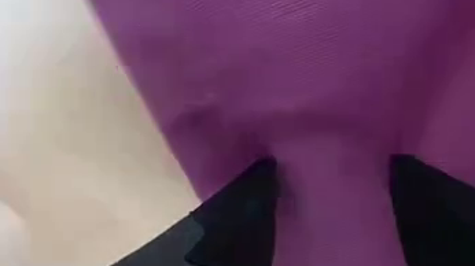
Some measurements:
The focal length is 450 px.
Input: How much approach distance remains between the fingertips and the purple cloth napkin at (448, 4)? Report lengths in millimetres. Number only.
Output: 8
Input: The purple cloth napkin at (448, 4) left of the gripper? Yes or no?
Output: No
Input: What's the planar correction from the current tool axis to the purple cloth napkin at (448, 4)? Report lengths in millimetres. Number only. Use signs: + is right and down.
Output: [25, -41]
